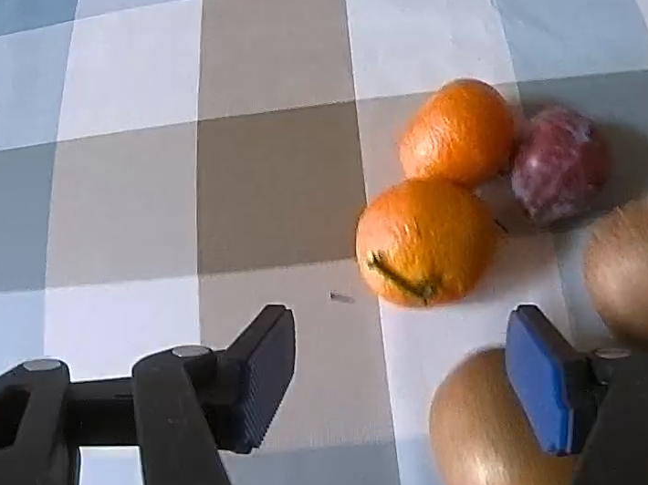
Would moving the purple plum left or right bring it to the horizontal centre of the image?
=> left
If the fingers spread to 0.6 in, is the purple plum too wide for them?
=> yes
